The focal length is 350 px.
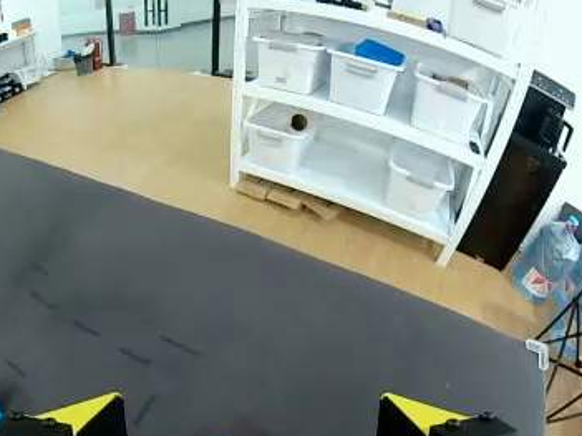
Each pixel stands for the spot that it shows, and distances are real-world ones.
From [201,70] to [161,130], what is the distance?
4.636ft

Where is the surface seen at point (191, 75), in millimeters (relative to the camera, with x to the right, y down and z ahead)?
(-958, -1473, 3242)

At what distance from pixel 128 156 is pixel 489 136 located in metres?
1.944

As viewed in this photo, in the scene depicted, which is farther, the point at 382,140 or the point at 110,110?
the point at 110,110

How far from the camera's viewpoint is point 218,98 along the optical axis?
2779 mm

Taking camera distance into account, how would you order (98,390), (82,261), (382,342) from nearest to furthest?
(98,390) → (382,342) → (82,261)

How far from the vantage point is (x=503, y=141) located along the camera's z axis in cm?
115.2

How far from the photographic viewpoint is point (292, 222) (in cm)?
163.0

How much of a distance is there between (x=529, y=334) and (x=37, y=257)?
174.3cm

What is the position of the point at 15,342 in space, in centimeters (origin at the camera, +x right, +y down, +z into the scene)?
(-29.5, 12.1, 27.3)

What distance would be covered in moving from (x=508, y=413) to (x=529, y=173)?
1346mm

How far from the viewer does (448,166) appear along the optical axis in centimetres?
147.9

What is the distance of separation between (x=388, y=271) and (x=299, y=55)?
973mm

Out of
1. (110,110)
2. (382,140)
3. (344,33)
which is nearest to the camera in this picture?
(344,33)

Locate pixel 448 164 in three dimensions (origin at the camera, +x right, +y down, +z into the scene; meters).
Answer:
(0.717, -0.263, 1.484)

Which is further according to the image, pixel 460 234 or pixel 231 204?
pixel 231 204

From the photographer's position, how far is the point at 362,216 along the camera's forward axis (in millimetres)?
1745

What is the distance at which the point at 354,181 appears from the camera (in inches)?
66.92

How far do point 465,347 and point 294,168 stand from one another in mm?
1387

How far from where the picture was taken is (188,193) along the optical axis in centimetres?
171.9

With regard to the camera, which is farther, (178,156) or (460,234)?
(178,156)

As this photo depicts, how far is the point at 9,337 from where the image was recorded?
275mm

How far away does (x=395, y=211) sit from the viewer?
1572 mm
